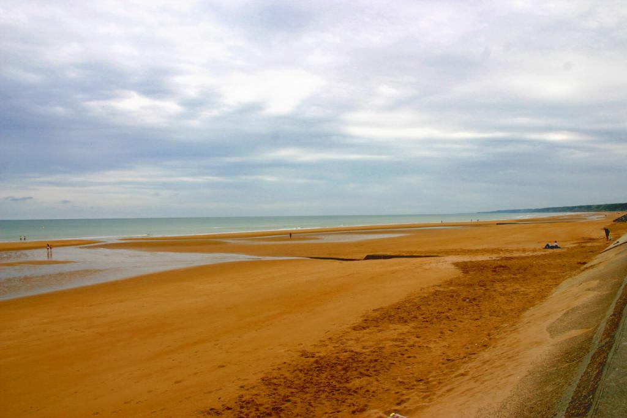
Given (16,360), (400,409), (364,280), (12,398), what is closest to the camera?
(400,409)

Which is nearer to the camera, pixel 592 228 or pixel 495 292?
pixel 495 292

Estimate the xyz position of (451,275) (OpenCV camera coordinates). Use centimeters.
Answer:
(516, 249, 1499)

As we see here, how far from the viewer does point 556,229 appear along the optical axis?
43.2 meters

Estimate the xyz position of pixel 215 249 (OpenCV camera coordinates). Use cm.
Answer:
(-878, 363, 3606)

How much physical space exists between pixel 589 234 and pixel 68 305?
1476 inches

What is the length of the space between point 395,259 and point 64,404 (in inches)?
691

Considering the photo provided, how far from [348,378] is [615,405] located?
13.4 ft

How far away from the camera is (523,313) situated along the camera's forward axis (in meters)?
9.58

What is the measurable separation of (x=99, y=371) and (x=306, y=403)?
4.38 meters

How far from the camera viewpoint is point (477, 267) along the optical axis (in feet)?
54.0

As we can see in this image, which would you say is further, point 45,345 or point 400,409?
point 45,345

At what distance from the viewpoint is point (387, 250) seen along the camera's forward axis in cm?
2955

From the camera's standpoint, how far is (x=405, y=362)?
23.9 ft

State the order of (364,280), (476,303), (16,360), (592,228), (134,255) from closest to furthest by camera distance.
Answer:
1. (16,360)
2. (476,303)
3. (364,280)
4. (134,255)
5. (592,228)

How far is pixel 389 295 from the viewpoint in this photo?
1230 cm

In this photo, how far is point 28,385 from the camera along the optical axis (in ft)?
23.5

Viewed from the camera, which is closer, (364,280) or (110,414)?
(110,414)

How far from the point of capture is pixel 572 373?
4.48 metres

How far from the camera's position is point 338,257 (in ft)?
84.5

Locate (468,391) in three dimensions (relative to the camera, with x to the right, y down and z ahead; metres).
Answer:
(2.11, 2.47, 5.44)

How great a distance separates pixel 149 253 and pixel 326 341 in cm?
2842

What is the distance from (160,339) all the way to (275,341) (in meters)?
2.83
